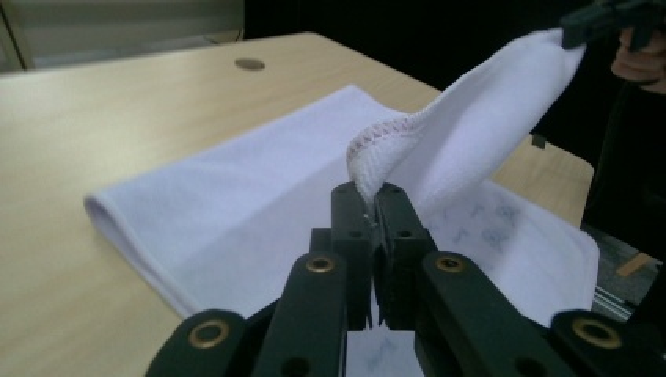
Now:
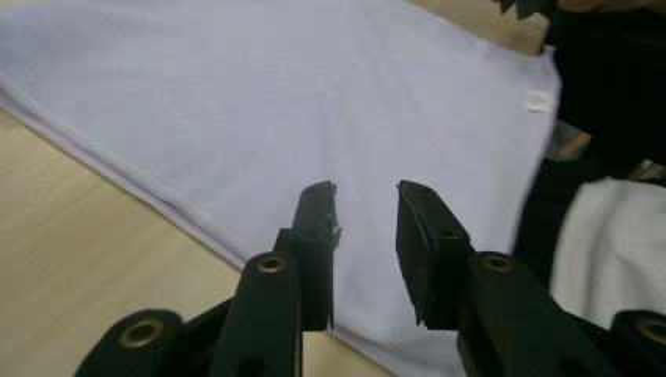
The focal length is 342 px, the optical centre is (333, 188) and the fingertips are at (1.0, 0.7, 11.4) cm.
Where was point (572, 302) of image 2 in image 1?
out of view
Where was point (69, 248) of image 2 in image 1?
out of view
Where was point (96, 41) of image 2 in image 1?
[201, 200]
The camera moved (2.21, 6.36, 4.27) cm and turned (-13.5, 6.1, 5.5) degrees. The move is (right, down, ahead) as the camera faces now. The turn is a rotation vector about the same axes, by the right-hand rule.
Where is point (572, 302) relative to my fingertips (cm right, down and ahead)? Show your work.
Same point in image 1: out of view, so can't triangulate
Depth ≈ 24.8 cm
Right of the camera ≈ 17.6 cm
Down from the camera ≈ 8.3 cm
From the fingertips = (right, down, depth) - fingertips = (17.6, 8.3, 24.8) - (1.0, 0.7, 11.4) = (16.6, 7.6, 13.4) cm
Between the fingers? no
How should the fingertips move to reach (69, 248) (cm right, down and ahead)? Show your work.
Same point in image 1: out of view, so can't triangulate
Depth ≈ 16.6 cm
Right of the camera = (x - centre x) * depth / focal length = (69 - 333) * 16.6 / 342 = -12.8 cm
Down from the camera = (y - centre y) * depth / focal length = (248 - 188) * 16.6 / 342 = 2.9 cm
From the fingertips = (right, down, depth) - fingertips = (-12.8, 2.9, 16.6) - (1.0, 0.7, 11.4) = (-13.8, 2.2, 5.2) cm
Between the fingers? no
